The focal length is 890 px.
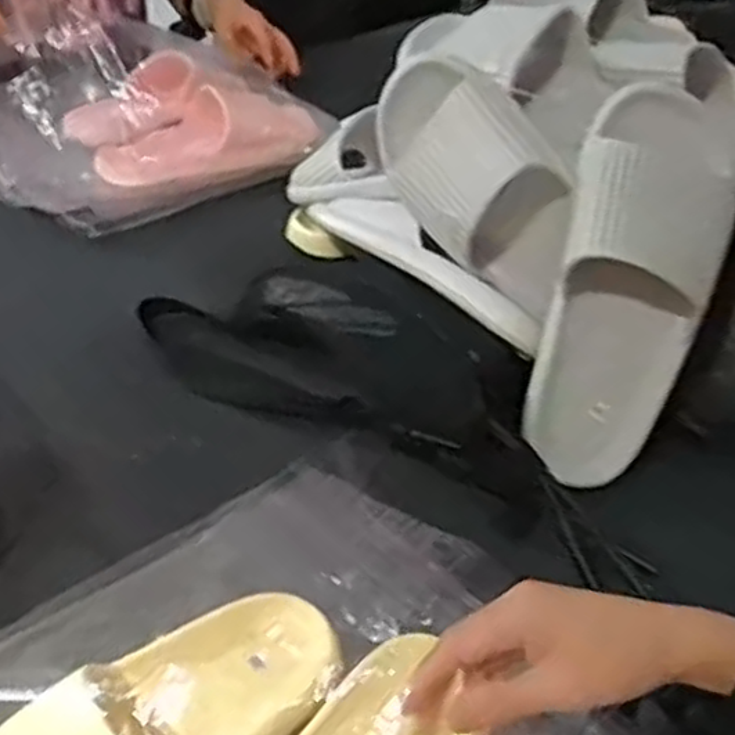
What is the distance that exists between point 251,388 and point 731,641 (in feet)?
1.326

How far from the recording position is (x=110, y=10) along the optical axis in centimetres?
120.2

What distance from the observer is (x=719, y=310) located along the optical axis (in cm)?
72.8

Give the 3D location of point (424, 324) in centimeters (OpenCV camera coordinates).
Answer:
(4.3, -3.3, 68.0)

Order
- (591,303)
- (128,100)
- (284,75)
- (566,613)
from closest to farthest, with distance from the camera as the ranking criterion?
(566,613), (591,303), (128,100), (284,75)

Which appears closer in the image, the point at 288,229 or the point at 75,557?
the point at 75,557

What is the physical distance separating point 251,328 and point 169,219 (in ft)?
0.782

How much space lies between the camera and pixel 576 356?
0.641 meters

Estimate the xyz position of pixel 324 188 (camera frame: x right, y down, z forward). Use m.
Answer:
(-0.039, -0.161, 0.809)

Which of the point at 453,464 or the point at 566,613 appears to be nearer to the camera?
the point at 566,613

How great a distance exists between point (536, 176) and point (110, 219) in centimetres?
46.6

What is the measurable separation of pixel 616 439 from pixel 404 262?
0.695ft

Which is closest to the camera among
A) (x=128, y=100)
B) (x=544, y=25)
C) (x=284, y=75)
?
(x=544, y=25)

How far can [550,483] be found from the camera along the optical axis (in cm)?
61.7

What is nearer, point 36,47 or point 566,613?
point 566,613

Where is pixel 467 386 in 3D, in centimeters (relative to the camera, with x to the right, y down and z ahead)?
(7.2, 1.4, 65.0)

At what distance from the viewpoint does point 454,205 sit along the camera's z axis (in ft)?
2.137

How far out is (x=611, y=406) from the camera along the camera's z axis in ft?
2.114

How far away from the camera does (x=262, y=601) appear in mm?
521

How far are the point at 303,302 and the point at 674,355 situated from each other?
28.5 cm

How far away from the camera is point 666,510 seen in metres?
0.651

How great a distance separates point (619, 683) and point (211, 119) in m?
0.777

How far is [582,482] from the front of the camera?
0.650m
